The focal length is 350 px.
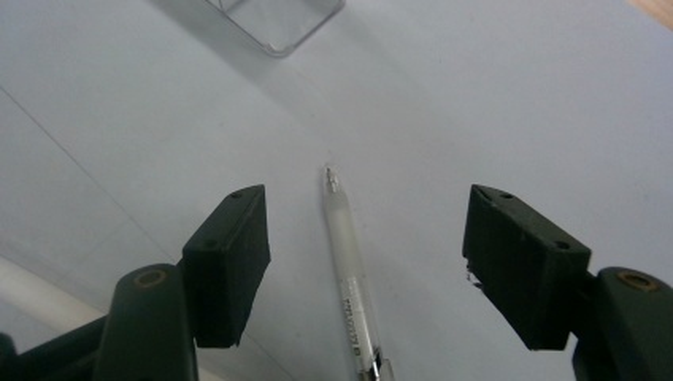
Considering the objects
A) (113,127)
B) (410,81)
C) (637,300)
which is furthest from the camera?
(410,81)

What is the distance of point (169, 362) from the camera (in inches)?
1.90

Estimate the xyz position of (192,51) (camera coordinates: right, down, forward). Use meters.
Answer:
(-0.077, -0.074, 0.184)

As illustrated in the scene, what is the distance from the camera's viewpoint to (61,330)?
0.142 meters

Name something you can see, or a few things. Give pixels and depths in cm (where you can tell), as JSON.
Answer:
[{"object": "clear organizer", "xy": [278, 24]}, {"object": "translucent pen", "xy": [349, 270], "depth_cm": 15.3}]

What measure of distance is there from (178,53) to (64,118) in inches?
2.51

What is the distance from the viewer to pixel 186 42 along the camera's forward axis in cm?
18.5

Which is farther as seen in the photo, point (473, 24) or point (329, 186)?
point (473, 24)

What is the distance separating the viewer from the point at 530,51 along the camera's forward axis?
8.18 inches

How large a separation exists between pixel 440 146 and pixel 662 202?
0.420ft

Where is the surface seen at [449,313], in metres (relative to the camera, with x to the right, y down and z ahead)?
(0.053, 0.058, 0.160)

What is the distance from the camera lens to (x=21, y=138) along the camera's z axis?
0.533 ft

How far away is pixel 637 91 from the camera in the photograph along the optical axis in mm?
208

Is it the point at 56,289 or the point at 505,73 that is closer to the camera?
the point at 56,289

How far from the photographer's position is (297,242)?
0.531 ft

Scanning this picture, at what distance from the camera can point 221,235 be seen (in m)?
0.072

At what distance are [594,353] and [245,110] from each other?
0.539ft

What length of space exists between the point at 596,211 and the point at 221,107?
0.205 meters
